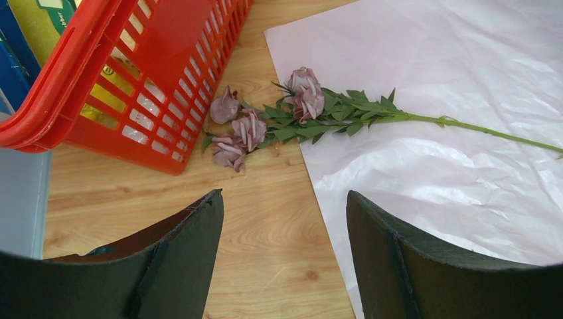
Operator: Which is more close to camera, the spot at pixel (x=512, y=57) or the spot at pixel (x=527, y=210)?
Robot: The spot at pixel (x=527, y=210).
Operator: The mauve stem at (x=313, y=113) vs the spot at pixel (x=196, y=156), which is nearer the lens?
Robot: The mauve stem at (x=313, y=113).
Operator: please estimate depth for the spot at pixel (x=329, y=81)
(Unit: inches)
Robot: 16.0 inches.
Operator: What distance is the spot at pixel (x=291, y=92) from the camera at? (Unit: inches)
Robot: 14.7 inches.
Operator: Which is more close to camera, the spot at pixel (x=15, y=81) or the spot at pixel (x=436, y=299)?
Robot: The spot at pixel (x=436, y=299).
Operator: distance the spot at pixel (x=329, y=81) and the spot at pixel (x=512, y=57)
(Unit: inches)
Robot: 10.0 inches.
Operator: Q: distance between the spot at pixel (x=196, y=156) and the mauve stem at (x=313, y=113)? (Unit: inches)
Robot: 6.8 inches.
